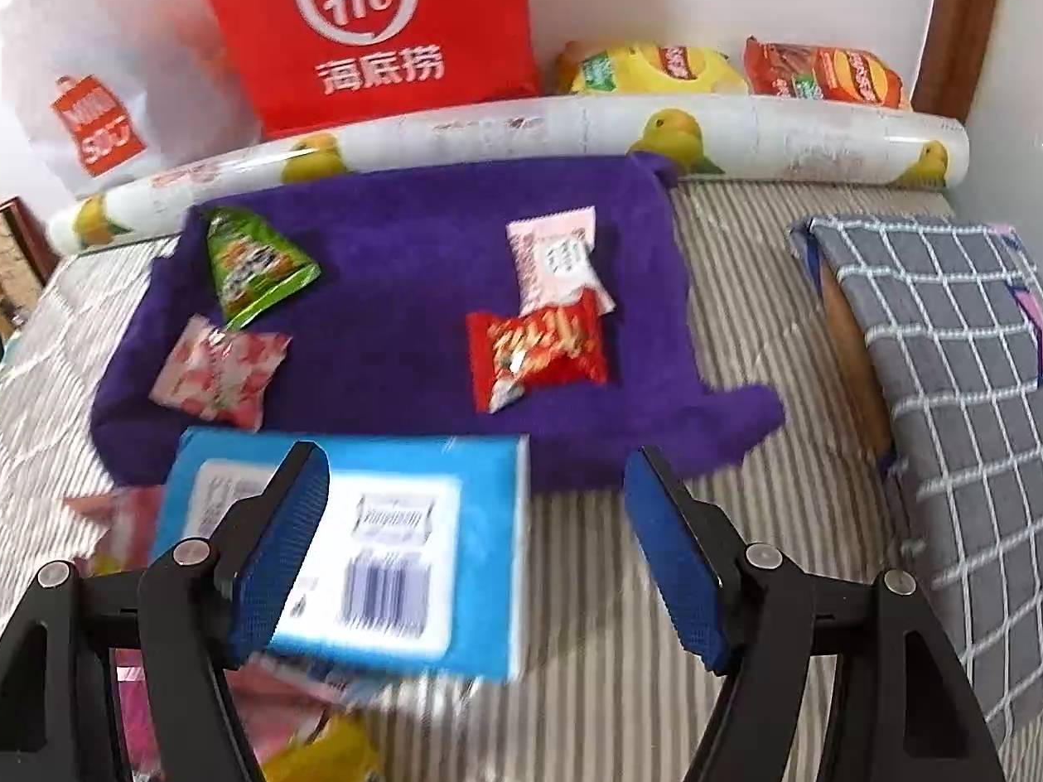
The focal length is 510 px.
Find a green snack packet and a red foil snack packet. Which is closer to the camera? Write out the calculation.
Green snack packet: pixel (260, 266), depth ~ 30.5 cm
Red foil snack packet: pixel (555, 344), depth ~ 24.0 cm
Comparison: 24.0 < 30.5
Closer: red foil snack packet
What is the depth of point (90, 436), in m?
0.231
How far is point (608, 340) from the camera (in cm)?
26.4
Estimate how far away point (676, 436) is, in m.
0.195
